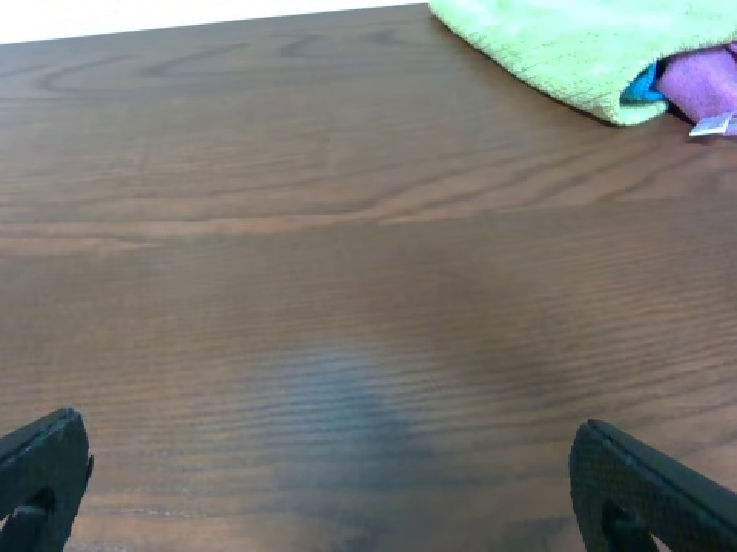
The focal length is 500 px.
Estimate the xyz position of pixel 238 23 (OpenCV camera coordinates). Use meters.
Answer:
(-0.138, -0.269, 0.516)

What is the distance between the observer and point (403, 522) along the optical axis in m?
0.202

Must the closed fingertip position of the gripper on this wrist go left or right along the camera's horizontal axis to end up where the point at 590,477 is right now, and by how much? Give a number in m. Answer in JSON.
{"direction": "right", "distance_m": 0.048}

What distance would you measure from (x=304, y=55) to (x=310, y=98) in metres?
0.079

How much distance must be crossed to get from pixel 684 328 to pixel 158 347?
0.884 feet

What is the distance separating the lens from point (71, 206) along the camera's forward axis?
326 mm

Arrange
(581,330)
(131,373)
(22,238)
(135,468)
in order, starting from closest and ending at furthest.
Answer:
(135,468) < (131,373) < (581,330) < (22,238)

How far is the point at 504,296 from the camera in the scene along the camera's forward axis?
27.7 cm

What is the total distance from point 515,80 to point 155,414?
380mm

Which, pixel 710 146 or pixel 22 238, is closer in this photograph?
pixel 22 238

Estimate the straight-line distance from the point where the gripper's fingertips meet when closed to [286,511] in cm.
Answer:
12.8

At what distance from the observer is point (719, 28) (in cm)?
36.6

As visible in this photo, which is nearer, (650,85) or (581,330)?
(581,330)

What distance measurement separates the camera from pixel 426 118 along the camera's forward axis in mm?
393

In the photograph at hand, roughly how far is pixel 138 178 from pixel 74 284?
101 millimetres

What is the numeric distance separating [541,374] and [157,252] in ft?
0.747

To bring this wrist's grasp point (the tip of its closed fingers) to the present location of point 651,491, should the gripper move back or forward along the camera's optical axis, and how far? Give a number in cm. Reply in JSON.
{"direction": "back", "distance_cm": 1.8}

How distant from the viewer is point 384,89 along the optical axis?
1.389ft

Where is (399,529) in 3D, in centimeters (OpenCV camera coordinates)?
(1.2, 10.1, 20.0)

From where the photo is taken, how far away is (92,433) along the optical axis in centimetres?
22.2

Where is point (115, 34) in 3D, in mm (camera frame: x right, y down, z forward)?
(-271, -260, 508)

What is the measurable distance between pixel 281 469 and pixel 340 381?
5.0 centimetres

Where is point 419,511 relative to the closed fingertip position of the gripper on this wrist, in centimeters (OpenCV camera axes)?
(2.9, 6.1, 11.0)

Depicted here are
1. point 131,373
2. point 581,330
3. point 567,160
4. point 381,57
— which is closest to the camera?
point 131,373

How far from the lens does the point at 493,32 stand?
1.463 feet

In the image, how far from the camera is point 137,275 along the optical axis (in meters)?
0.286

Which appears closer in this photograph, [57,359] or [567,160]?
[57,359]
